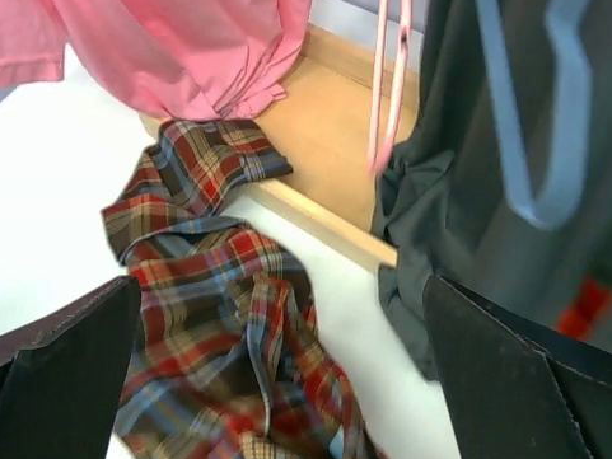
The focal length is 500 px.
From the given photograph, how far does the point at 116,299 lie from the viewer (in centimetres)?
12.9

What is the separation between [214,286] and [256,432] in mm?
180

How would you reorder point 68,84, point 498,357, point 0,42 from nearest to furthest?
point 498,357, point 0,42, point 68,84

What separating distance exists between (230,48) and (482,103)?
31.7 centimetres

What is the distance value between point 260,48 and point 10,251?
15.17 inches

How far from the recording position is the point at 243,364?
0.457 m

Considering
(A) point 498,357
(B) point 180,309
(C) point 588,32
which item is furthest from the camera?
(B) point 180,309

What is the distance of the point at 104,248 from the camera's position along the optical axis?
1.871 feet

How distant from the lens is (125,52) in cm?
50.3

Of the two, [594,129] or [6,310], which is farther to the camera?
[6,310]

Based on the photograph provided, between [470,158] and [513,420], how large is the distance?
0.397 m

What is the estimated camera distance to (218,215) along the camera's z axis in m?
0.590

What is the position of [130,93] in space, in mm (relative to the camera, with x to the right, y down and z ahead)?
(-197, -153, 549)

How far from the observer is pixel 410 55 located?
695mm

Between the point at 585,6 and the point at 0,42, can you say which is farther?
the point at 0,42

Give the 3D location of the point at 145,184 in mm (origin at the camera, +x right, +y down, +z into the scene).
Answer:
(-193, -54, 593)

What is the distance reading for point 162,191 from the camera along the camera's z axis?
1.952 ft

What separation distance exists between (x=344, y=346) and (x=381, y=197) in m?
0.166

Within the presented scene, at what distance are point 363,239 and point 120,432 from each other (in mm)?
288

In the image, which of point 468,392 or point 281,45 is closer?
point 468,392

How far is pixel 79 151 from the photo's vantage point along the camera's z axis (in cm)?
63.1

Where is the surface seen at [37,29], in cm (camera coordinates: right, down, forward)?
(-23.0, -17.1, 41.2)

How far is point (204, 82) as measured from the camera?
1.926ft
